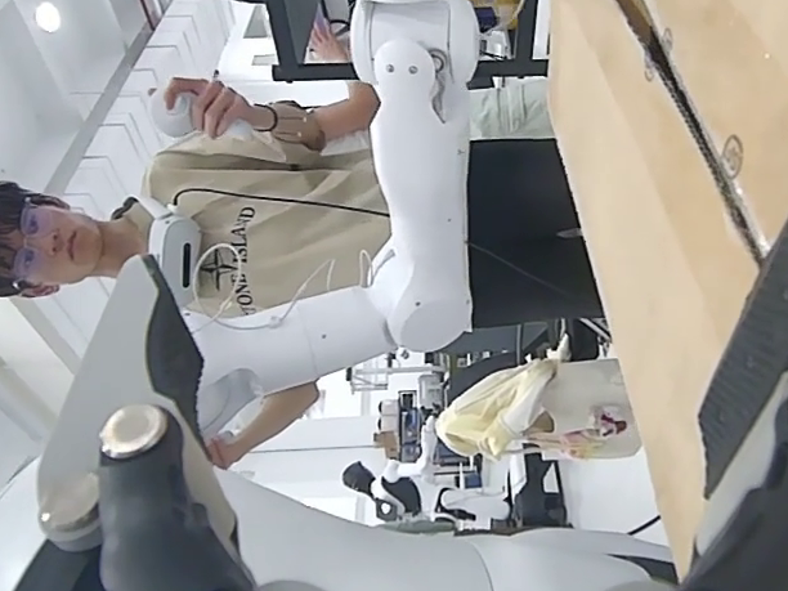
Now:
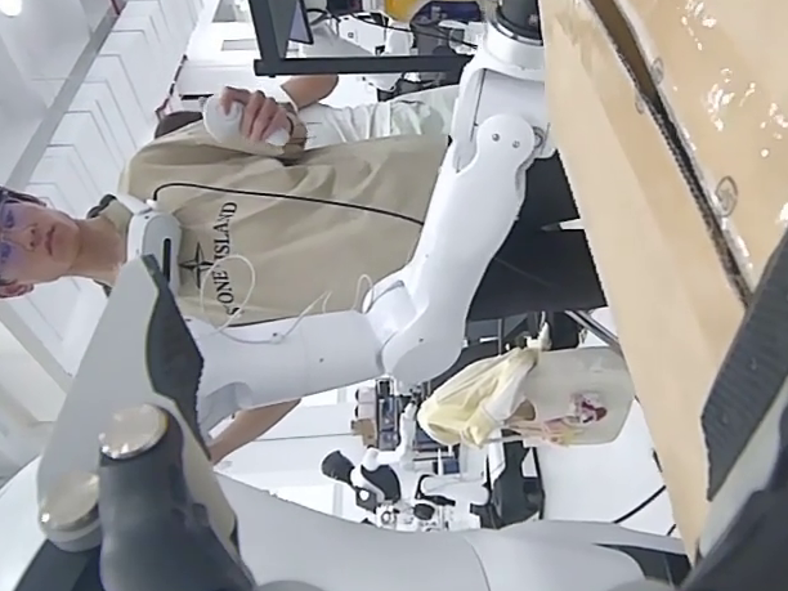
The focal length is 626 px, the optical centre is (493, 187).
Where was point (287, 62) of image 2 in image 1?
[304, 67]
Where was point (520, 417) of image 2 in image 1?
[539, 429]
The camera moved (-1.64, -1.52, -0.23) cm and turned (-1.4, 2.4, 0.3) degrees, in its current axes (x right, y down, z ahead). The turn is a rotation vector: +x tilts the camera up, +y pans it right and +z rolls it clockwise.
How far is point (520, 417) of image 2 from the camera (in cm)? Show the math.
Same point in image 1: (539, 429)
Lens distortion: small
Without the rotation = (539, 429) rotated by (1.4, -2.4, -0.3) degrees = (514, 411)
Disparity in x = 514 - 520 = -6 px, too small to triangulate
Estimated depth ≈ 144.5 cm
